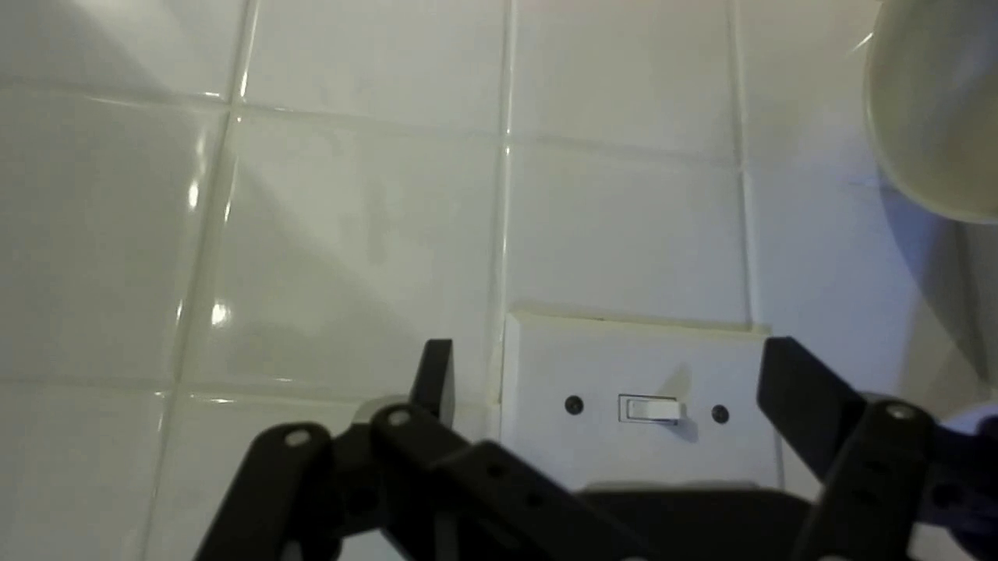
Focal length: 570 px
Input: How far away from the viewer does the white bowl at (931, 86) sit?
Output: approx. 250 mm
